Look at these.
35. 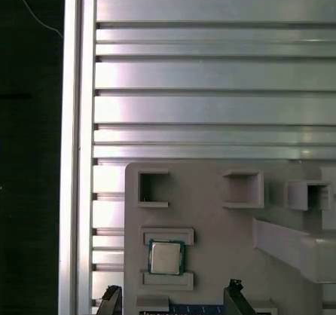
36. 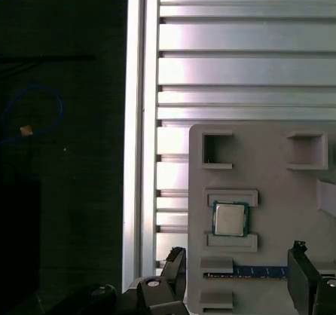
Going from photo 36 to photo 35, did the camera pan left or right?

Right

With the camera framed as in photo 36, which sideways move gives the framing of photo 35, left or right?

Right

